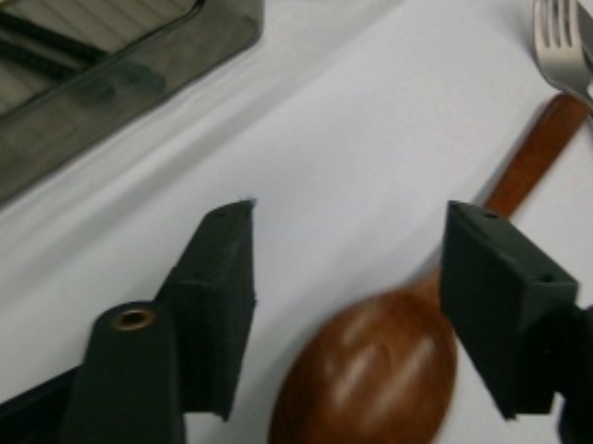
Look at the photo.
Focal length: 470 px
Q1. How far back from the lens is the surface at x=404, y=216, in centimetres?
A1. ~16.7cm

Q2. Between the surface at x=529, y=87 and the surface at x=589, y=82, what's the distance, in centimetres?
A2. ~2.7cm

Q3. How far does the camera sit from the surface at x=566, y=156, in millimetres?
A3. ~185mm

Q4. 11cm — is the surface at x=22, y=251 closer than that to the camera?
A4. no

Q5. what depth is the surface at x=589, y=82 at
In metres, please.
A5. ~0.200m

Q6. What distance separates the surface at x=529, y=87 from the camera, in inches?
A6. ~7.9in

